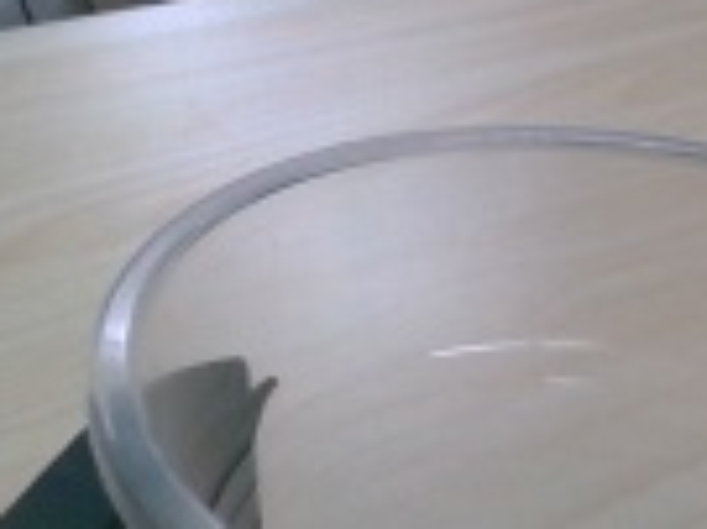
Tell me which of the point at (18, 306) and the point at (70, 13) sits nearer to the lens.
point at (18, 306)
Find the distance between the point at (128, 175) and the camera. (Unit: cm) Just the number.
28.2
How far would I have to move to get from the point at (128, 175) to the point at (206, 28) in a straight line? (Unit: cm) Just the number.
8.1
What's the range from the camera to the point at (641, 112)? (Unit: cm) Just the number.
30.3
Say the depth of the point at (154, 222). (Unit: cm) Just the number.
26.6
How far into the scene is the point at (206, 28), counting from the camera? (Unit: cm) Just the number.
34.6
